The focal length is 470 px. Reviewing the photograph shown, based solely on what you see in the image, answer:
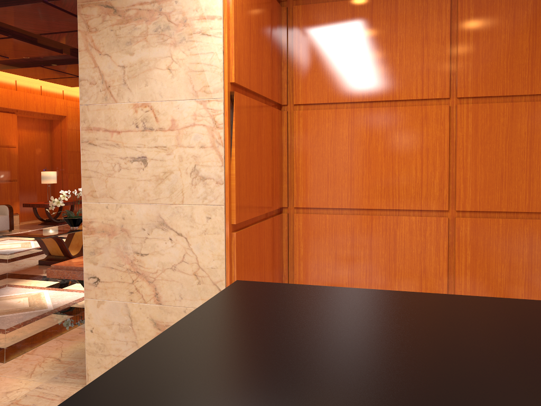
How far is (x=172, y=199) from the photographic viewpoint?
2711 mm

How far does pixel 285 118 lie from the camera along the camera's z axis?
3.65 meters

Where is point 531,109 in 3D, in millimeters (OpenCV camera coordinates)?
(1771, -506, 3179)

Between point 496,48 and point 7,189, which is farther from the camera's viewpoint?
point 7,189

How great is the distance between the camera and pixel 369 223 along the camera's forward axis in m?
3.51

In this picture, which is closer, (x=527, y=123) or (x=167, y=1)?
(x=167, y=1)

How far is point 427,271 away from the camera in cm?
341

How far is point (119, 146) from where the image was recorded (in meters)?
2.79

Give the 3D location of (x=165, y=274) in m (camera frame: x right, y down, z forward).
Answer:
(-0.61, 0.53, 2.74)

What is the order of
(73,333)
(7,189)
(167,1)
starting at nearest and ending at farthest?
(167,1) < (73,333) < (7,189)

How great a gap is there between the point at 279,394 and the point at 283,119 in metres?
3.17

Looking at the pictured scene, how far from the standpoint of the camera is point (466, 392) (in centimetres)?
58

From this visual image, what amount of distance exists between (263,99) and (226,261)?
122cm

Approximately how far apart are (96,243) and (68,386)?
3.26 feet

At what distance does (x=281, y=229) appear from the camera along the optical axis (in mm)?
3648

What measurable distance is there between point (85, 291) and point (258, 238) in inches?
44.2

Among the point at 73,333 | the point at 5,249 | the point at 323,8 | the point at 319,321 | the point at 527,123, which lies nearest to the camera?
the point at 319,321

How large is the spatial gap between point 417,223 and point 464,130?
0.74 metres

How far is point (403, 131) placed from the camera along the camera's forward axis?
3.41m

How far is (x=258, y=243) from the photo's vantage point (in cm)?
308

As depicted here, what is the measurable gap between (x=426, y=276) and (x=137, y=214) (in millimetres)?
2087

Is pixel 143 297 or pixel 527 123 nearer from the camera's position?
pixel 143 297

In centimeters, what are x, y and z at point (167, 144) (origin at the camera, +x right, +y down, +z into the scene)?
(-60, -23, 270)
